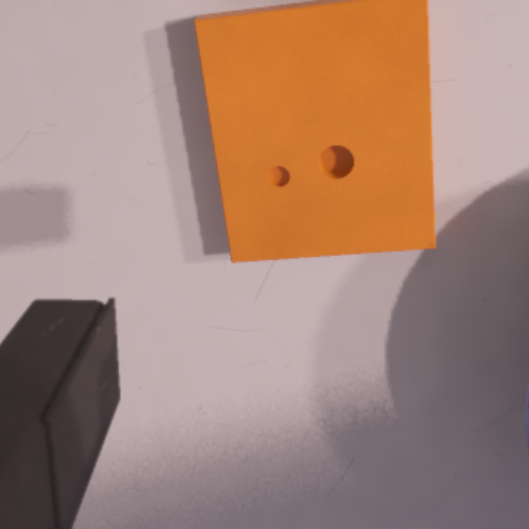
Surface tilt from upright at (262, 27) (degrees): 90 deg
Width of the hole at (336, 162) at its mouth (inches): 0.5 in
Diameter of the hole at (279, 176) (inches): 0.3 in
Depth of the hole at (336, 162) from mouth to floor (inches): 0.3 in
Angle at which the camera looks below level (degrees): 64 deg
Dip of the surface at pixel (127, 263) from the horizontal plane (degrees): 0 deg
